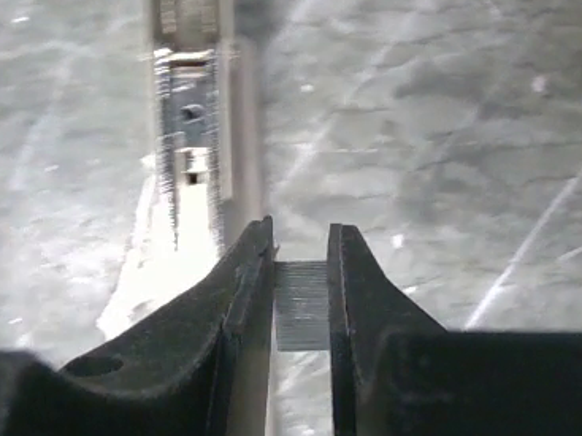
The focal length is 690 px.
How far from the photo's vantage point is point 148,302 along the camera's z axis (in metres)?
0.238

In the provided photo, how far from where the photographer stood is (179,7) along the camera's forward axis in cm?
19.2

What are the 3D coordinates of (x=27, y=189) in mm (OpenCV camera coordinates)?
(-86, -10, 230)

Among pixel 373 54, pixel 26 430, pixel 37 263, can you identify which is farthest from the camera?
pixel 37 263

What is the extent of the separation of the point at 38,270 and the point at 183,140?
0.077 m

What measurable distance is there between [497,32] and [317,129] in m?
0.065

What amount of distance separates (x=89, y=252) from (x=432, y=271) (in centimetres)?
11.4

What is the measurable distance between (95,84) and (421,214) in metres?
0.113

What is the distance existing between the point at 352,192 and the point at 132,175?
7.2cm

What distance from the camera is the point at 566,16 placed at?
0.209 meters

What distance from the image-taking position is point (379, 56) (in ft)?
0.704

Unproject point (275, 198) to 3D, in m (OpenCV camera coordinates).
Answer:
(-0.005, -0.007, 0.227)

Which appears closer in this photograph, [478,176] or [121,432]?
[121,432]

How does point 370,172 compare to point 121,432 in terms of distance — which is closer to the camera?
point 121,432

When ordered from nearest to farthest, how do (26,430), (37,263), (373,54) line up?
(26,430) → (373,54) → (37,263)

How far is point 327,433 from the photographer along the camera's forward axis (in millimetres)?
246

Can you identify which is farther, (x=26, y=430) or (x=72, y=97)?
(x=72, y=97)

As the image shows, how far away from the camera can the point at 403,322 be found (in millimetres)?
90

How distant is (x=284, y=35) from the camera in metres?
0.214

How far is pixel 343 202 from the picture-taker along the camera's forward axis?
226 mm

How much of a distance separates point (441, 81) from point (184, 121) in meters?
0.082

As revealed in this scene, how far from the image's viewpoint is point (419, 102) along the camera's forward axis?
21.7 cm

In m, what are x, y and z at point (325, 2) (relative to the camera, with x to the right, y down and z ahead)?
(0.011, -0.068, 0.211)
